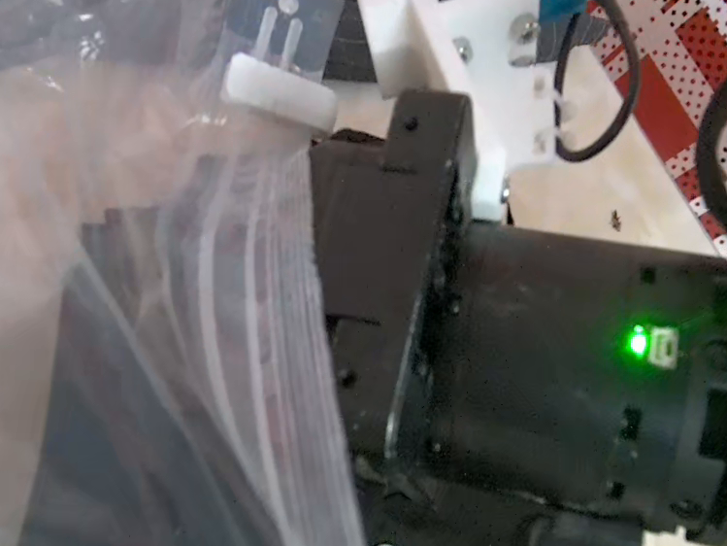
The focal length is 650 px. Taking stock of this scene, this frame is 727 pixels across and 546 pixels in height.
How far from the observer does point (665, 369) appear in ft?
0.375

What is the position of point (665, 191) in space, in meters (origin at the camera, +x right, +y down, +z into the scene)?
(0.177, -0.044, 0.384)

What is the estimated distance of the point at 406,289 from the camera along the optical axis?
120 millimetres

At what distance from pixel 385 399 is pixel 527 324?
0.032m

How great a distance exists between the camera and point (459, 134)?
13.1 cm

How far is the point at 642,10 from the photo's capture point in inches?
17.84

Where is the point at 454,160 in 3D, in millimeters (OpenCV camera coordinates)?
(18, -20, 130)

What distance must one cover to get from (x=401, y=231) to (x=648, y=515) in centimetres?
6.7

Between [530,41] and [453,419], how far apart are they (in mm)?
103

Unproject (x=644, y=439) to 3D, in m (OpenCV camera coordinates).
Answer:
(0.050, 0.028, 0.114)

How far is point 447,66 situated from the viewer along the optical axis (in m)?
0.165

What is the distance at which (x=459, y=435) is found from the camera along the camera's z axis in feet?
0.410

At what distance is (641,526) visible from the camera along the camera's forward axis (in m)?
0.121

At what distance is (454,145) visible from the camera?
0.130m

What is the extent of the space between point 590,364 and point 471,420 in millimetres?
24

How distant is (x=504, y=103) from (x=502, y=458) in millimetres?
100

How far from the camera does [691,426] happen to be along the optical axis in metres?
0.112
